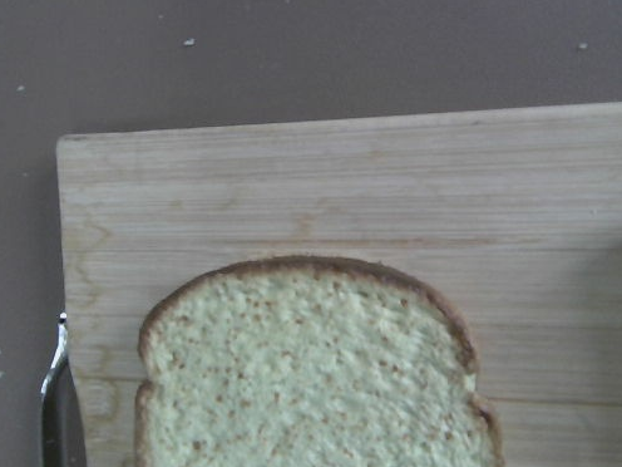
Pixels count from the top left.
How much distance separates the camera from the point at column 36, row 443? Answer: 23.8 cm.
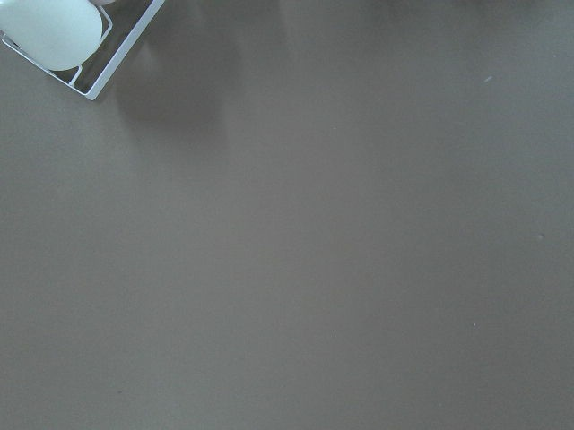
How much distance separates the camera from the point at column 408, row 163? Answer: 42.0 cm.
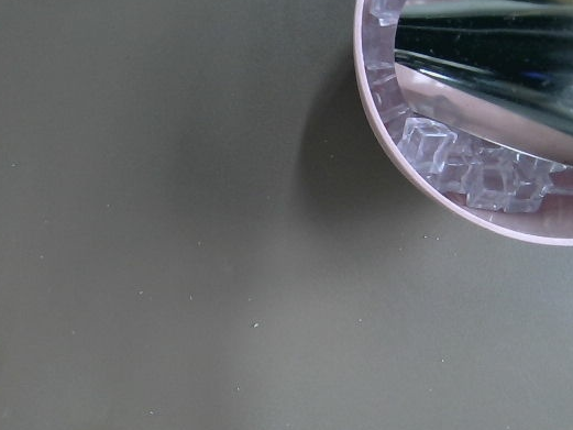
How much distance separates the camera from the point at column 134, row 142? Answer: 33.3 cm.
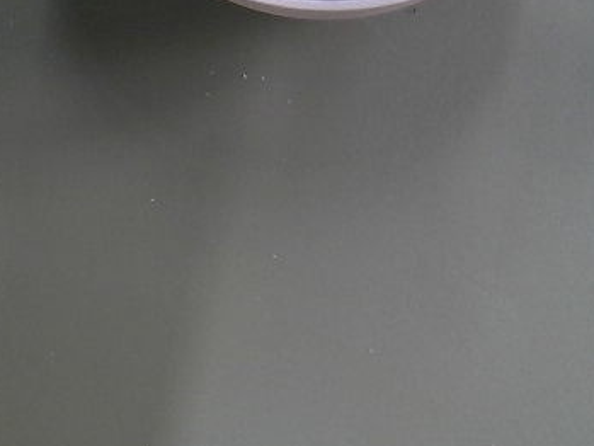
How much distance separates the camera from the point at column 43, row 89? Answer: 36.0 cm.
